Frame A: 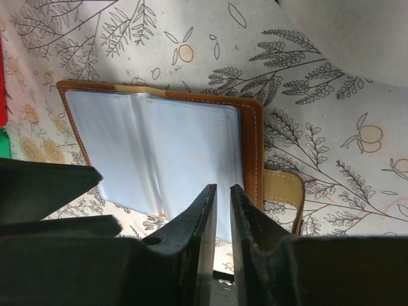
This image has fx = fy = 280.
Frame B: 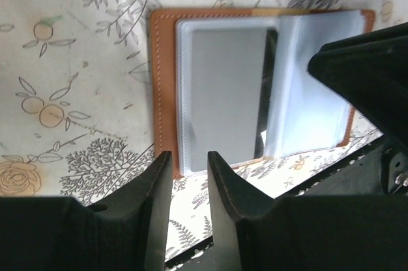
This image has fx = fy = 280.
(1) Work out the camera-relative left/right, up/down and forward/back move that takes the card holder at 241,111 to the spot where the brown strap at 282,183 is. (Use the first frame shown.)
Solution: Right: 2.4 cm, then down: 3.9 cm, then forward: 1.2 cm.
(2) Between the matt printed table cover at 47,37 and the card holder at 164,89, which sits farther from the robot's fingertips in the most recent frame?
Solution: The matt printed table cover.
